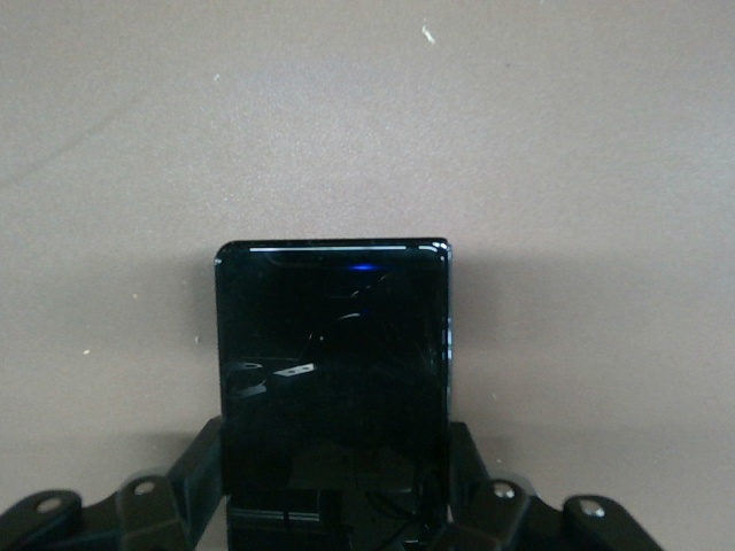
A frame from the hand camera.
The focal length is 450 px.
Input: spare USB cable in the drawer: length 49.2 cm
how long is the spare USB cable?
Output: 49.2 cm
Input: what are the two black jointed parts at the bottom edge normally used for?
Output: gripping and holding objects
Input: Let me know the depth of the phone near (x=333, y=367). In centimeters, please.
Output: About 13.1 centimeters
Input: From point (x=462, y=394), how far is the phone near (x=333, y=367) in centimeters?
Output: About 4.7 centimeters
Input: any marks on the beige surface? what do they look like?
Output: small white specks and a faint dark streak
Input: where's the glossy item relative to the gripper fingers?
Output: between the two fingers
